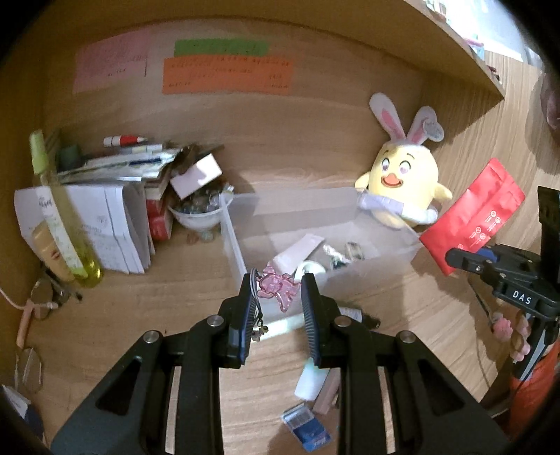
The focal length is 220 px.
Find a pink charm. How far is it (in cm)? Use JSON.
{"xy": [280, 286], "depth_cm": 12.1}
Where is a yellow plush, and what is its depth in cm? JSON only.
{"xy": [401, 183], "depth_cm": 34.2}
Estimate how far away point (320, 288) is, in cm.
21.3
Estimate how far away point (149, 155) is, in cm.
22.1
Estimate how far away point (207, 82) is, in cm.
26.5
